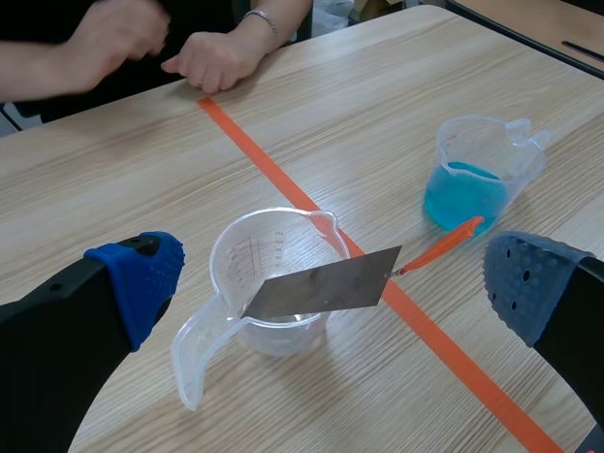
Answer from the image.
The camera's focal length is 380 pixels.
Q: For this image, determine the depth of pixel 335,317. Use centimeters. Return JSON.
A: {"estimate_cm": 32.2}
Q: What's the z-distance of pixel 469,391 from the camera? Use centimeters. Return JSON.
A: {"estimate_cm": 28.6}
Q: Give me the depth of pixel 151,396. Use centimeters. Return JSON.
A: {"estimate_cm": 27.7}
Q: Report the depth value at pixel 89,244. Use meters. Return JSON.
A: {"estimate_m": 0.362}
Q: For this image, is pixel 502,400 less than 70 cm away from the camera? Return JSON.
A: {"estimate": true}
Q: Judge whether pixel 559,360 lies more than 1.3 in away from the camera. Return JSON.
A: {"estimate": true}
